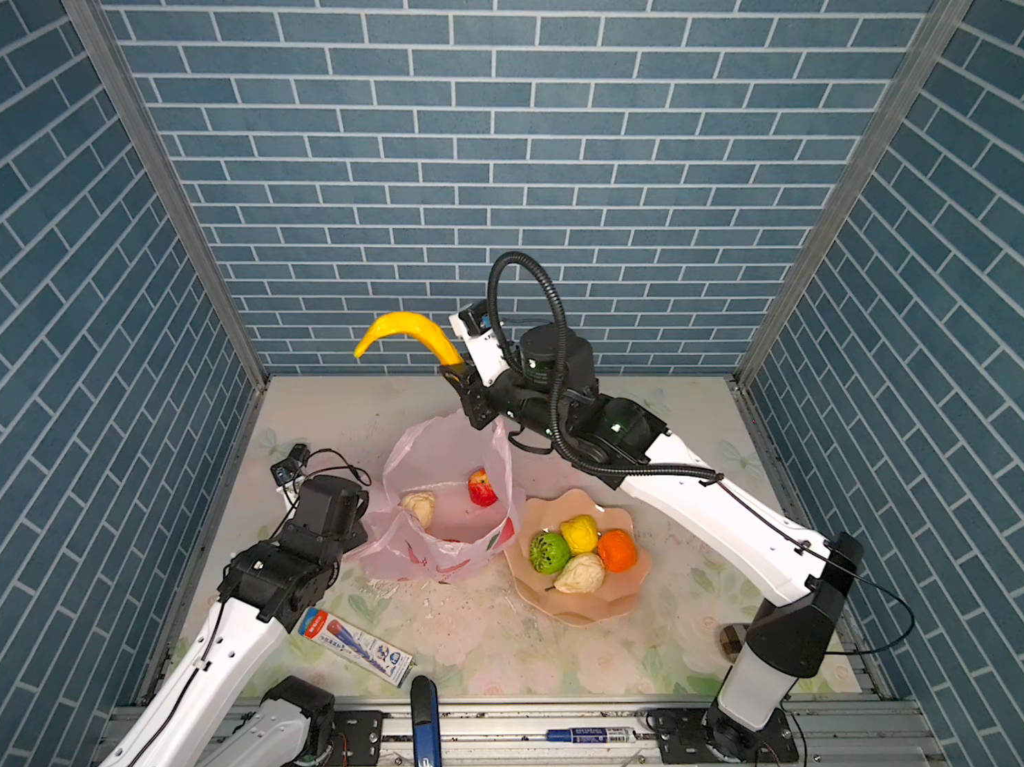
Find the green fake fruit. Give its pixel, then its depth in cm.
(550, 554), 86.9 cm
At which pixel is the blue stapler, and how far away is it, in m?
(427, 747), 0.713 m
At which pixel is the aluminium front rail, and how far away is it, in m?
(582, 736), 0.744 m
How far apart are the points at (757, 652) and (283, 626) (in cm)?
46.6
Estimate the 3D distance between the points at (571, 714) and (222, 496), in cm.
80.1
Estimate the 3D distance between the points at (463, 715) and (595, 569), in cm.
30.9
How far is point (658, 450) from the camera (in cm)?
49.7
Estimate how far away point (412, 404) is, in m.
1.194
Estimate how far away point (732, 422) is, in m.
1.173
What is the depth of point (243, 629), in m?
0.467
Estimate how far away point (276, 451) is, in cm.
109.3
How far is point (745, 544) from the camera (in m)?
0.457
